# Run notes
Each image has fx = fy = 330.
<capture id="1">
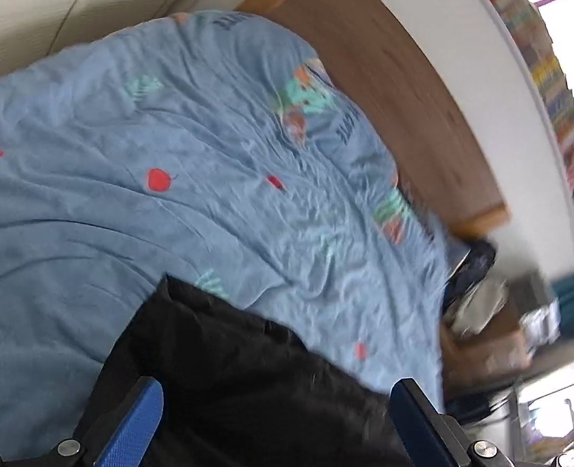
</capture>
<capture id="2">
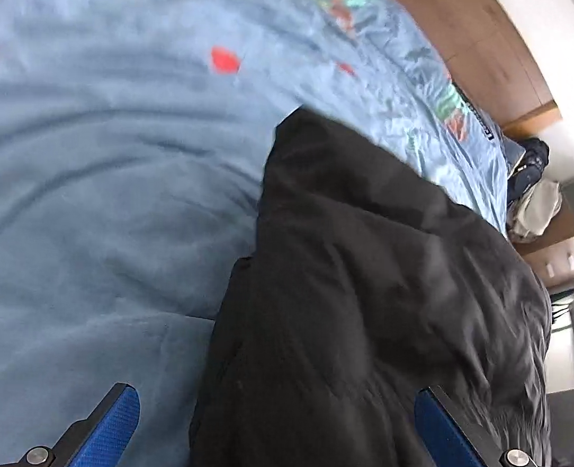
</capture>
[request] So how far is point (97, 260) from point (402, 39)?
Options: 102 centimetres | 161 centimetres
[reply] 102 centimetres
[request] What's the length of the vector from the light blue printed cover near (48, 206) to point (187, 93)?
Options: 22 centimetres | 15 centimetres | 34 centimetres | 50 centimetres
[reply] 15 centimetres
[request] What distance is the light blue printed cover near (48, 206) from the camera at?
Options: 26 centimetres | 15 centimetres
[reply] 15 centimetres
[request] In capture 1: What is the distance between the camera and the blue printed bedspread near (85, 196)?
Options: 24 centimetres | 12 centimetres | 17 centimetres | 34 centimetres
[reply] 34 centimetres
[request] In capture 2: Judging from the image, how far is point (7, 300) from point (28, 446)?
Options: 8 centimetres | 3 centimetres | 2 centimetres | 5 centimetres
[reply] 8 centimetres
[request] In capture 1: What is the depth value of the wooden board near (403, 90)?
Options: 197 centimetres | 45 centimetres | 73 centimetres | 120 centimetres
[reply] 120 centimetres
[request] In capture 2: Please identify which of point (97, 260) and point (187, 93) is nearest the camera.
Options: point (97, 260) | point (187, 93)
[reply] point (97, 260)
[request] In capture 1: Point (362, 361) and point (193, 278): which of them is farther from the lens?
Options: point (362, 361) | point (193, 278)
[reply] point (362, 361)
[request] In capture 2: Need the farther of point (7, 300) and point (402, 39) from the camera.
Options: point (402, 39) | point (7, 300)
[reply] point (402, 39)
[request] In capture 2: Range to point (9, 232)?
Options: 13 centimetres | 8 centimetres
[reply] 13 centimetres
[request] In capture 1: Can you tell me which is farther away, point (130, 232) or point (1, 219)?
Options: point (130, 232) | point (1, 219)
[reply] point (130, 232)
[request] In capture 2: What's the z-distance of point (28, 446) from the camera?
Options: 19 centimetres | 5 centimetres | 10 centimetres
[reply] 10 centimetres
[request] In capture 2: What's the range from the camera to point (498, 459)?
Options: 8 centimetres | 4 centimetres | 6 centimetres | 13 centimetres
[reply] 6 centimetres
